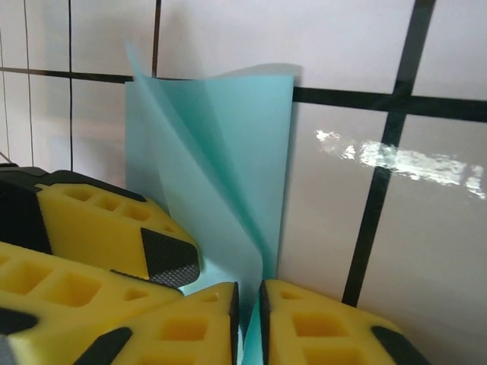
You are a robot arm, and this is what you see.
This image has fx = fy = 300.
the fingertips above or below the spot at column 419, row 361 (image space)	above
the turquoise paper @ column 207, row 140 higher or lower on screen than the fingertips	higher
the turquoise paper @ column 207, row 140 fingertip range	0.055 m
